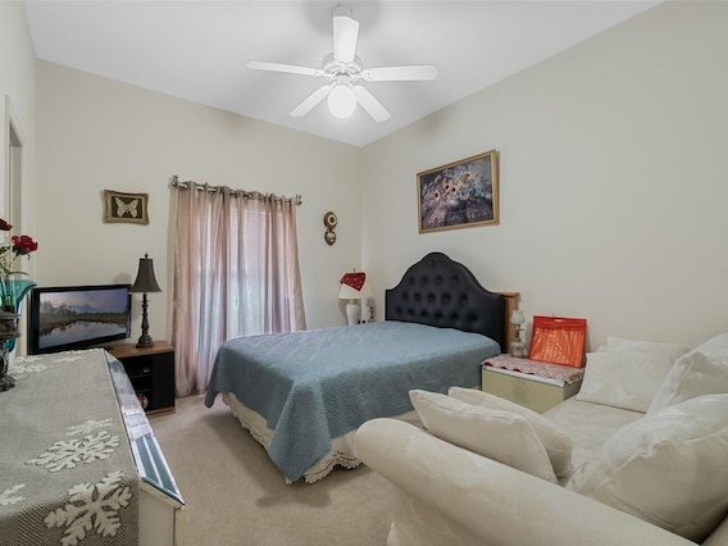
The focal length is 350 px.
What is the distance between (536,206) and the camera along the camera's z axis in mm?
2840

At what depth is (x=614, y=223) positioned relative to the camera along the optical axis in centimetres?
241

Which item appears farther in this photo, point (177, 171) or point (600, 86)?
point (177, 171)

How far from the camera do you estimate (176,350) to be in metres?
3.22

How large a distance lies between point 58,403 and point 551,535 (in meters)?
1.34

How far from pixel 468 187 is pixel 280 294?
2240 millimetres

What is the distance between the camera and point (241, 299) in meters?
3.61

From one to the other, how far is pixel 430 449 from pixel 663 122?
2.51m

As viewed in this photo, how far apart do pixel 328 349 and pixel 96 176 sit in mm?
2479

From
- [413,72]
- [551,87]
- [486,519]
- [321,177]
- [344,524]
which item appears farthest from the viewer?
[321,177]

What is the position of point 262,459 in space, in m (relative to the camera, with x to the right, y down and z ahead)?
(-0.65, 1.18, 2.19)

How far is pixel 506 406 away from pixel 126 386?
4.96 ft

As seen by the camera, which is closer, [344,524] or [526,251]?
[344,524]

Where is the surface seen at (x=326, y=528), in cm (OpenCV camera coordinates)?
(-18, 118, 161)

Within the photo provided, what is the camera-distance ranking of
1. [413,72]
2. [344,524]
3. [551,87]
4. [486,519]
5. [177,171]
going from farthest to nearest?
[177,171] > [551,87] > [413,72] > [344,524] > [486,519]

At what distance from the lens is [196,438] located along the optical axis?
2.46m

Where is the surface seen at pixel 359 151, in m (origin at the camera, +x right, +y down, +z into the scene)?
(-0.07, -1.61, 4.64)

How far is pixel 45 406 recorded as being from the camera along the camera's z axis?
993mm

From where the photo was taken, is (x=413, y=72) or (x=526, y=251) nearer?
(x=413, y=72)

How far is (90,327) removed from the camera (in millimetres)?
2715

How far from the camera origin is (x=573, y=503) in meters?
0.76

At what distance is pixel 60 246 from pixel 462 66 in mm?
3553

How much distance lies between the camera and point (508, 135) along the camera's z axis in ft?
9.87
